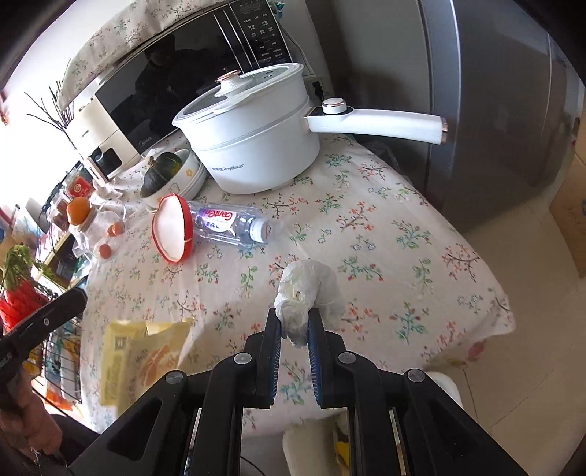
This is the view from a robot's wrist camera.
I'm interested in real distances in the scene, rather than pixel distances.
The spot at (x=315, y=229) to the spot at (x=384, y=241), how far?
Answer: Roughly 93 mm.
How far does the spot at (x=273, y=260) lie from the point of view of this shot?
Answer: 298 mm.
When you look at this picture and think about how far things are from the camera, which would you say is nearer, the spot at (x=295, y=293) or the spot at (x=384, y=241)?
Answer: I'd say the spot at (x=295, y=293).
